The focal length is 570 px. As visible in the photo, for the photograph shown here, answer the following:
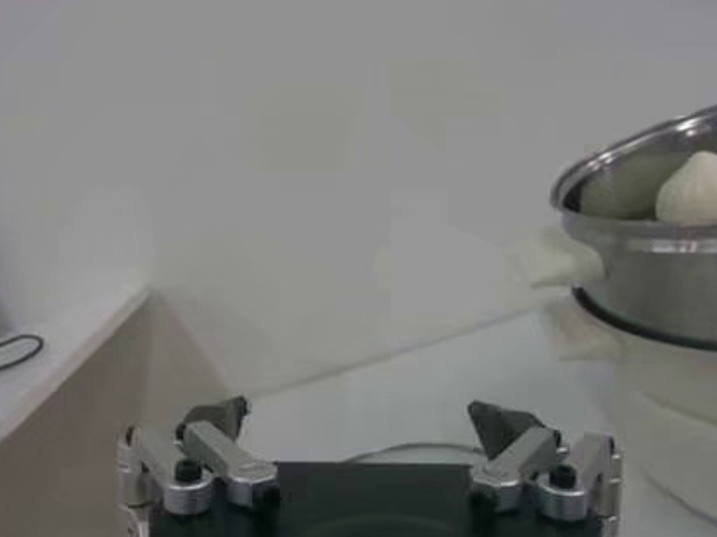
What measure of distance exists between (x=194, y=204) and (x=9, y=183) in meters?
0.251

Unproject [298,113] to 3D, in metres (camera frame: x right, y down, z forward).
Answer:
(-0.075, -0.191, 0.699)

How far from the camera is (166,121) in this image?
70.7 cm

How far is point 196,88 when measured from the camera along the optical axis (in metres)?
0.695

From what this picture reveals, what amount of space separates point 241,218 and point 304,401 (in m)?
0.251

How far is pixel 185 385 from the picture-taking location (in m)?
0.798

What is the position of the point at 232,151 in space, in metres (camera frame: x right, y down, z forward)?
(-0.160, -0.148, 0.713)

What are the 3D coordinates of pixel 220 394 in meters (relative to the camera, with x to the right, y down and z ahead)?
(-0.197, 0.179, 0.800)

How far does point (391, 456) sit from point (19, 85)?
2.096 feet

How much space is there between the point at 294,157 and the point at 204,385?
0.345 m

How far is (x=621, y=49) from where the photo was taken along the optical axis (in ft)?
2.182

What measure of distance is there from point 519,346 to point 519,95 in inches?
11.71

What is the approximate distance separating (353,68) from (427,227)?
215 millimetres

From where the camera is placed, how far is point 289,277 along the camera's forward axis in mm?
753

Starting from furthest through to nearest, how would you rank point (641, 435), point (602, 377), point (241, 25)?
point (241, 25) → point (602, 377) → point (641, 435)

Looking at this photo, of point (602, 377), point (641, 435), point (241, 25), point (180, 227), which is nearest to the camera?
point (641, 435)

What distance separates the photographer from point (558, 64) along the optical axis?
67.3 centimetres

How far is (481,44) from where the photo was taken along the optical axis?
0.670m

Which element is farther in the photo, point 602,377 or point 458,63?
point 458,63

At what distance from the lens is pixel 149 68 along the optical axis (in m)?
0.690

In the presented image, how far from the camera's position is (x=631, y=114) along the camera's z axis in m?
0.684

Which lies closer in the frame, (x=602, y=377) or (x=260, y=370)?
(x=602, y=377)
